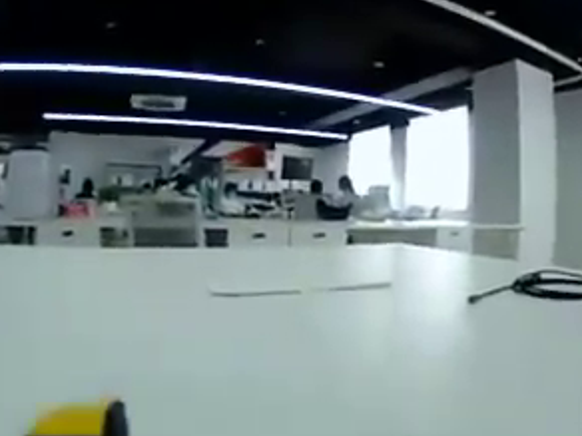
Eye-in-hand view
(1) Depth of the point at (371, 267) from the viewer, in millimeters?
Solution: 871 millimeters or so.
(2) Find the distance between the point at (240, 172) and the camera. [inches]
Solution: 248.9 inches.
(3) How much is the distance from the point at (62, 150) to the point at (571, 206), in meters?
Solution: Looks like 7.346 meters.
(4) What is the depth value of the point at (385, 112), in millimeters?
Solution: About 6006 millimeters.
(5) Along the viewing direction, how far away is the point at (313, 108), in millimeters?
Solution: It's roughly 6168 millimeters from the lens.
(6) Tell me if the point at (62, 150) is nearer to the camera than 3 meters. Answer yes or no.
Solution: no
